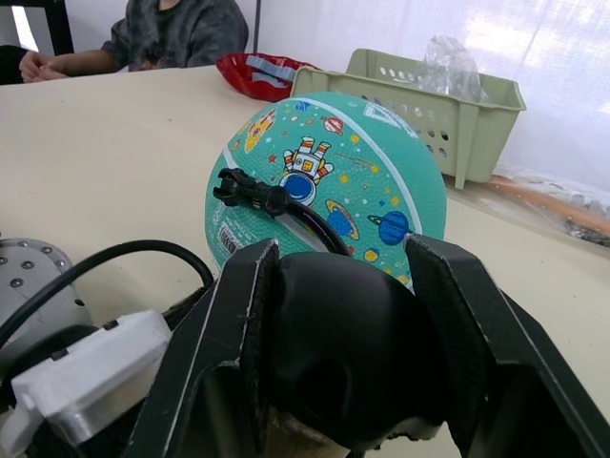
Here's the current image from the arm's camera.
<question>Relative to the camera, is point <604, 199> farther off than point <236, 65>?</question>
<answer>No.</answer>
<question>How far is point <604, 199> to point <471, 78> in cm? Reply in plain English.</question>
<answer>distance from point <604, 199> to point <471, 78> is roughly 24.5 cm</answer>
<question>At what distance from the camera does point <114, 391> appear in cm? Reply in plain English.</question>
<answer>Point <114, 391> sits 13.3 cm from the camera.</answer>
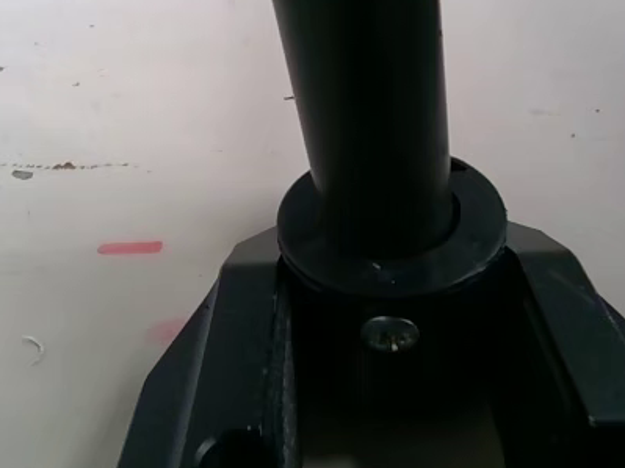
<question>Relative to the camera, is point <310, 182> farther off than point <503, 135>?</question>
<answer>No.</answer>
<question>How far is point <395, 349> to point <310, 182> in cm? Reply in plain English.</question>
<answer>distance from point <395, 349> to point <310, 182> is roughly 2.5 cm</answer>
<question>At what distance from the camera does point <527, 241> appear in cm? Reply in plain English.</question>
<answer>Point <527, 241> sits 7.6 cm from the camera.</answer>
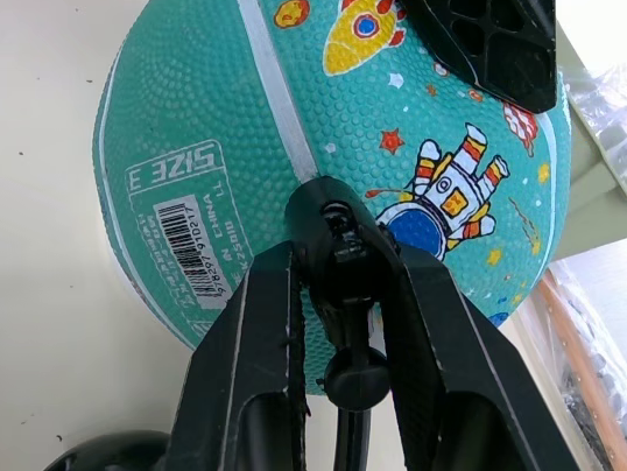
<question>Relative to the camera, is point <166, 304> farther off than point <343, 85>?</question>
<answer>Yes.</answer>
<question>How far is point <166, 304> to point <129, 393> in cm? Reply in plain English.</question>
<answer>distance from point <166, 304> to point <129, 393> is roughly 5.2 cm</answer>
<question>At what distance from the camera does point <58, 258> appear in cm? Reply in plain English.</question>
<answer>Point <58, 258> sits 16.6 cm from the camera.</answer>
